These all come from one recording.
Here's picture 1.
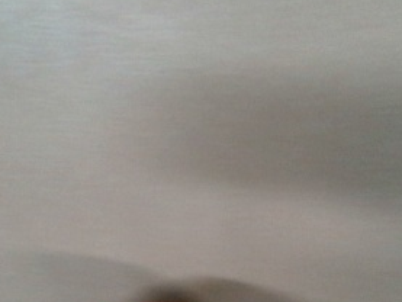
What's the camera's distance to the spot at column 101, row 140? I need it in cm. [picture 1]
The camera is 16.5cm from the spot at column 101, row 140.
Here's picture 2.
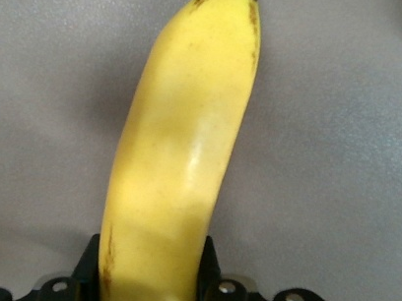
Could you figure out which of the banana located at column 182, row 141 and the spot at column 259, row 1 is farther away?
Probably the spot at column 259, row 1.
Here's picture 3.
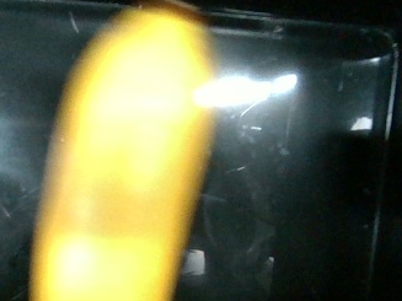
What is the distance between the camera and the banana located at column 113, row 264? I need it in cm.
11.5cm or so.
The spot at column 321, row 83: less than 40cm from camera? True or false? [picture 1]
True.
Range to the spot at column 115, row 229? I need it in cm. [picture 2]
Around 12.4cm.
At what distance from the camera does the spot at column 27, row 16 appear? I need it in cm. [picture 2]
It's roughly 13.7cm from the lens.
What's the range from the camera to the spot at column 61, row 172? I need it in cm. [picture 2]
The spot at column 61, row 172 sits about 15.5cm away.
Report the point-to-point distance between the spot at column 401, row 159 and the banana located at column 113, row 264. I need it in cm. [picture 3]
Looks like 10.4cm.
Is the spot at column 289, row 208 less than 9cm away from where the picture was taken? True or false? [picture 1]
False.
